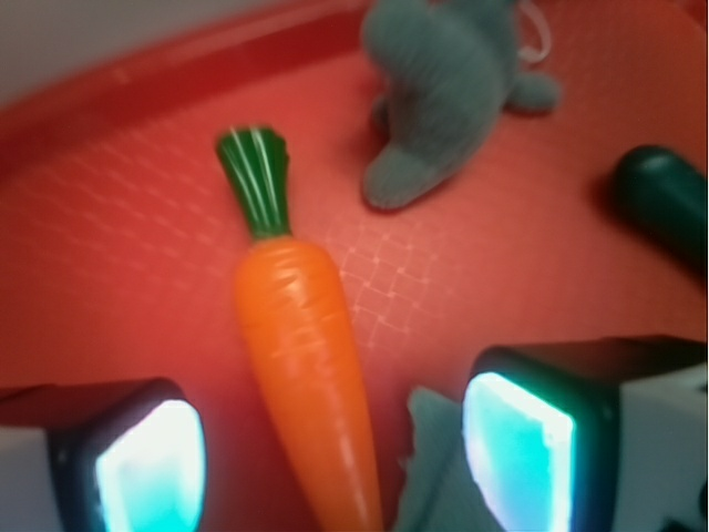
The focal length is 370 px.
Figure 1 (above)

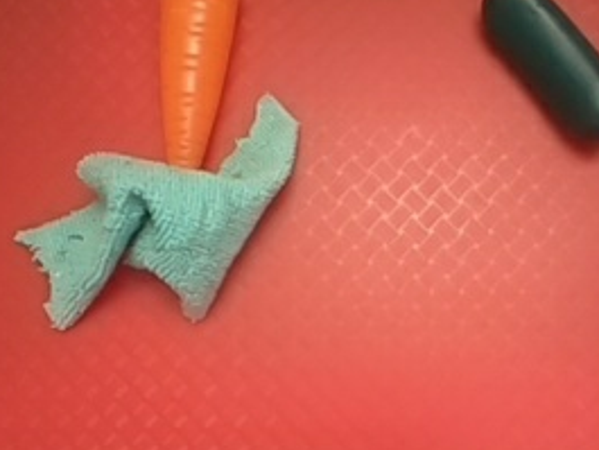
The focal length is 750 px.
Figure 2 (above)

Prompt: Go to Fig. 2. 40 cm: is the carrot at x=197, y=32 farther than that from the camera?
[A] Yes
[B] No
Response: B

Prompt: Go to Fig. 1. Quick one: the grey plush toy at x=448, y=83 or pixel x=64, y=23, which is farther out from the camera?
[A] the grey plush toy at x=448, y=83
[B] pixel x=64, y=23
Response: B

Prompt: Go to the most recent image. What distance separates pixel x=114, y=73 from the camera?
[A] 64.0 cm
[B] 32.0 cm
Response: B

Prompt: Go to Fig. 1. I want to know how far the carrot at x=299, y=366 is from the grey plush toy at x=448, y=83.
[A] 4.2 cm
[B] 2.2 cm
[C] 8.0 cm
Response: C

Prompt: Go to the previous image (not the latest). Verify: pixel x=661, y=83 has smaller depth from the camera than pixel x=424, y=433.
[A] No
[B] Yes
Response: A

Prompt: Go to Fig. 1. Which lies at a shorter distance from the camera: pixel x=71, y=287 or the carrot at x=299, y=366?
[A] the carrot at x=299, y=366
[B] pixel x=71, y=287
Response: A

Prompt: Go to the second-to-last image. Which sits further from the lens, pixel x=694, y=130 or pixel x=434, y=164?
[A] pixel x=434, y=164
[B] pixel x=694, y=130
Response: B

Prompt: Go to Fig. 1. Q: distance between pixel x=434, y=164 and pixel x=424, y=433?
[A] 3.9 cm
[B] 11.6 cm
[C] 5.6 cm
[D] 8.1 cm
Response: D

